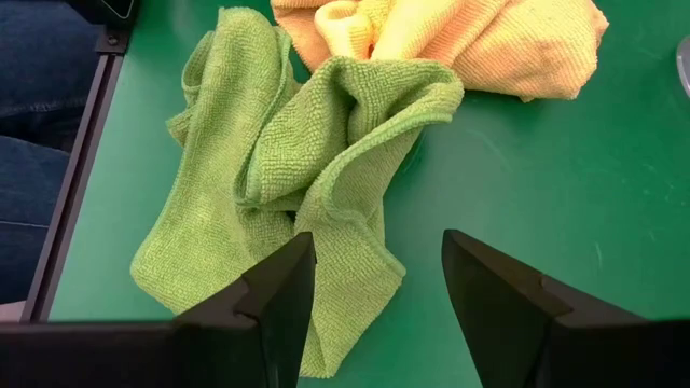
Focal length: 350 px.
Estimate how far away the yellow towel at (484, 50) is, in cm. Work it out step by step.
Actual span ≈ 17.3 cm
Edge pixels: (297, 50), (595, 50)
Apparent span = 595 − 297 = 298 px
Distance = focal length × actual span ÷ apparent span = 350 × 17.3 ÷ 298 = 20.3 cm
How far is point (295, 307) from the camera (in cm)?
8.0
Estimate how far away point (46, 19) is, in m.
0.417
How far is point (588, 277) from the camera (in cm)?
20.0
